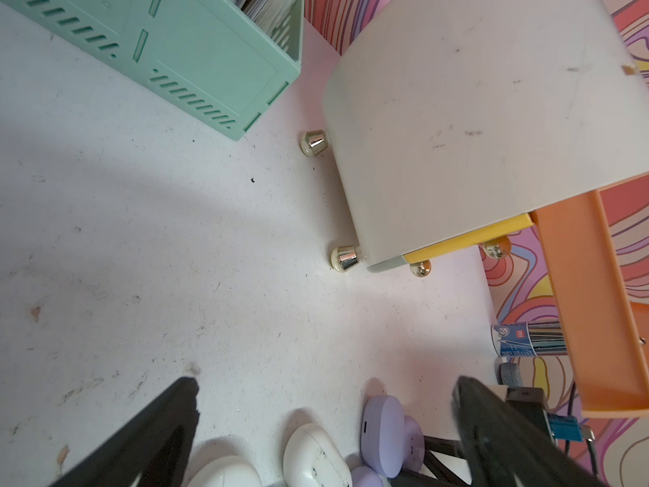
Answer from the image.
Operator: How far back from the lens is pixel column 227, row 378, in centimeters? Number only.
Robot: 18.3
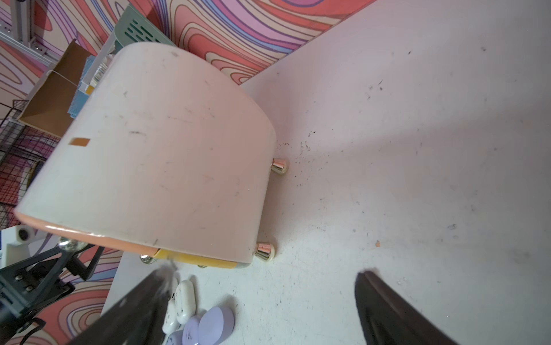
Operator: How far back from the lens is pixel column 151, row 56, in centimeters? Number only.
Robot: 17.6
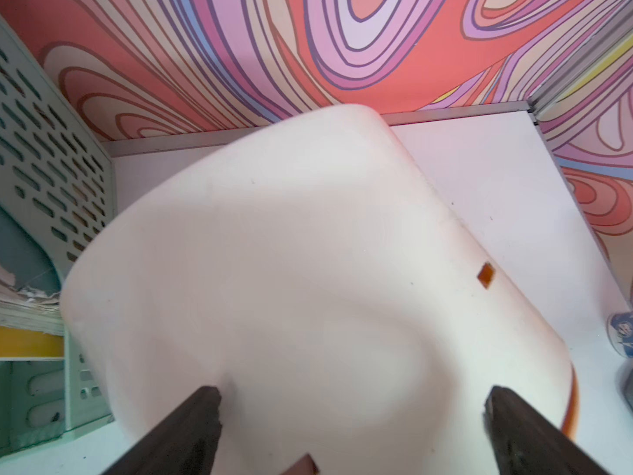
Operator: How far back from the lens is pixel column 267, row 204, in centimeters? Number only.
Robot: 12.0
